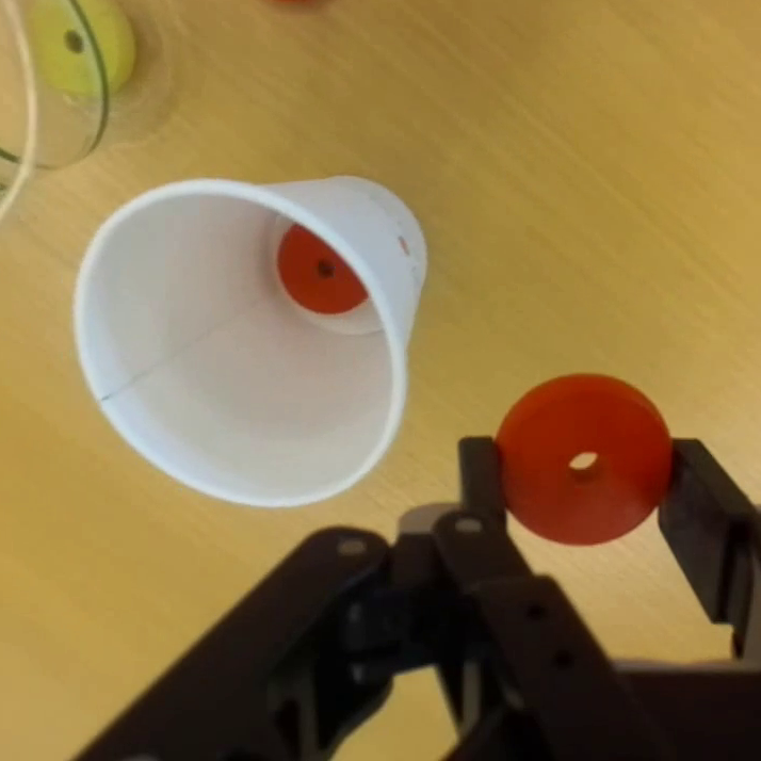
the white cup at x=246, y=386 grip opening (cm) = 8.9
